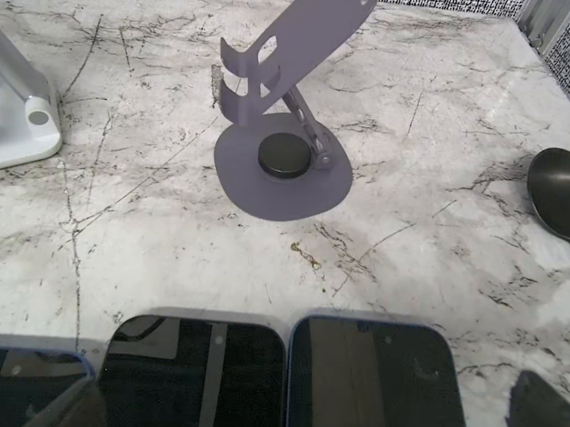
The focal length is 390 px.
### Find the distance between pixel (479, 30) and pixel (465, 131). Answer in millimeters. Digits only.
156

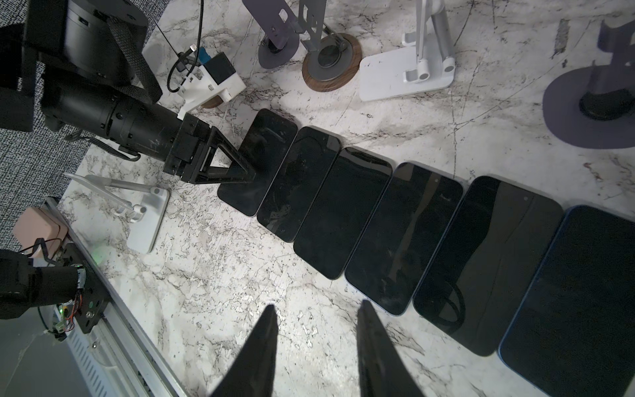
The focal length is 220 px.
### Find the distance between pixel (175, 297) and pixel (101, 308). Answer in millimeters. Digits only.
174

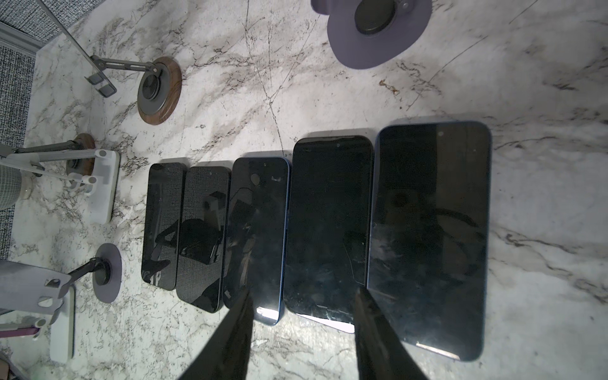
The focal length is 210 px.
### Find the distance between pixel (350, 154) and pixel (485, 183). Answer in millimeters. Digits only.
89

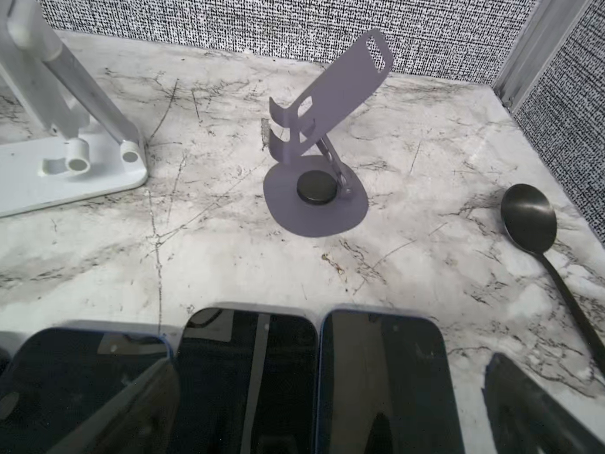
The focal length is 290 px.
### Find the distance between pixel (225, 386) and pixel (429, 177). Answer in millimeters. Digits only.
220

